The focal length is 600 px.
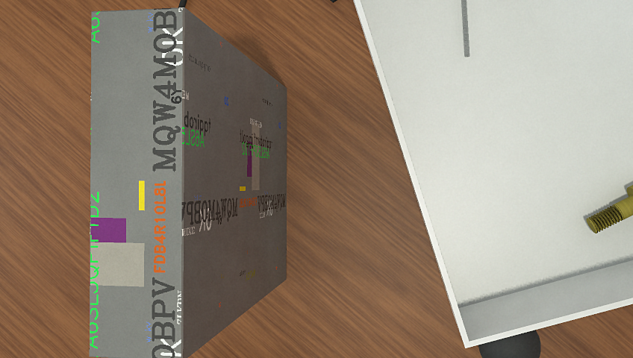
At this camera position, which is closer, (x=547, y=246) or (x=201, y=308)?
(x=201, y=308)

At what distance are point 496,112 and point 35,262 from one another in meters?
0.49

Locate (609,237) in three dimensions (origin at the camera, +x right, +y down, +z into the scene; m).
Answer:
(0.266, 0.053, 0.540)

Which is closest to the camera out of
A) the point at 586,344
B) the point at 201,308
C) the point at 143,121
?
the point at 143,121

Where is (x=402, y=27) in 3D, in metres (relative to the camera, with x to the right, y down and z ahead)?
(0.082, -0.145, 0.569)

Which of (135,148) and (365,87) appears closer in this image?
(135,148)

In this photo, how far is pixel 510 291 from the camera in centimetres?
55.3

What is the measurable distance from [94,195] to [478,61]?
0.38 meters

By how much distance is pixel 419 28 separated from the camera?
1.860ft

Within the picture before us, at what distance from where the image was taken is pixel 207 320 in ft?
1.17

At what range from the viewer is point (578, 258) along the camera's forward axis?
54.4cm

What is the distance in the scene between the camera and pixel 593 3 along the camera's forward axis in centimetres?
54.4

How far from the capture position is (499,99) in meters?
0.56

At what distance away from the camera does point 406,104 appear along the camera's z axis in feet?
1.86

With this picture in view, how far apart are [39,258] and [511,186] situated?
48.6cm

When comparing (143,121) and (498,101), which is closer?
(143,121)

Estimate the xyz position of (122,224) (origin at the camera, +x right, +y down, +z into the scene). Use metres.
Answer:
(-0.104, 0.025, 0.321)

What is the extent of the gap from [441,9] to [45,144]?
42.8 cm

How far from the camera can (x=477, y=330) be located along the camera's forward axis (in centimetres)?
46.6

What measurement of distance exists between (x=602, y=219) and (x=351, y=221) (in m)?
0.22

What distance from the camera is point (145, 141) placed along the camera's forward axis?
1.048 feet

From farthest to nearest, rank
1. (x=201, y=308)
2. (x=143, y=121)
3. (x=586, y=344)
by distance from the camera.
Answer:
(x=586, y=344), (x=201, y=308), (x=143, y=121)
